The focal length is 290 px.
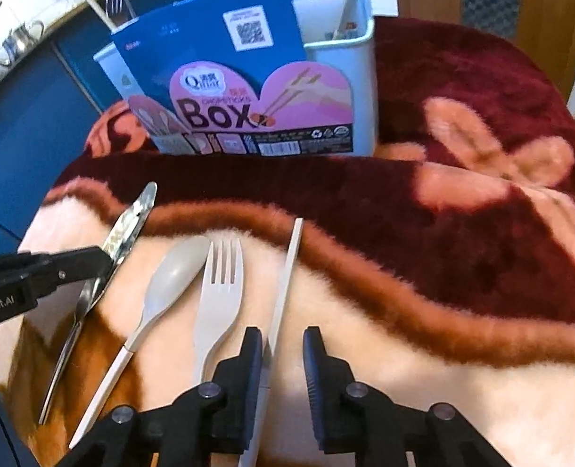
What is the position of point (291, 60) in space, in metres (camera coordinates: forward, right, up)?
(0.128, 0.002, 0.088)

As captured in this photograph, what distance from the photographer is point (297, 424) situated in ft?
0.339

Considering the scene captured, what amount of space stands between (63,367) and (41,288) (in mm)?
76

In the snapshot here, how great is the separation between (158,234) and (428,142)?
20.3 cm

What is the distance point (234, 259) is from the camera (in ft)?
0.497

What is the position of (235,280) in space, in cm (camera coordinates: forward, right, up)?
(14.4, -2.6, -2.4)

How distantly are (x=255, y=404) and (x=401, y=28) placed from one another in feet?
1.355

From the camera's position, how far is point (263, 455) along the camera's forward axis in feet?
0.320

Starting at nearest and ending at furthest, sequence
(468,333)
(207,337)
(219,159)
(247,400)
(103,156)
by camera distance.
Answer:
(247,400), (468,333), (207,337), (219,159), (103,156)

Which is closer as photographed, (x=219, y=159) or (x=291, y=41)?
(x=291, y=41)

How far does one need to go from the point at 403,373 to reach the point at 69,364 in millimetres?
208

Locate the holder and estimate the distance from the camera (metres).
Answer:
(329, 58), 0.126 metres

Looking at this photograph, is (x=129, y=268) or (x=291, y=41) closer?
(x=291, y=41)

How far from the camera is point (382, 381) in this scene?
0.106 metres

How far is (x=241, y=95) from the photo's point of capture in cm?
14.9

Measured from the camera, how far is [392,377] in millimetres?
106

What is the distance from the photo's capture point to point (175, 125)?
0.186 metres

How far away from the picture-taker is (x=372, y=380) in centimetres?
10.7
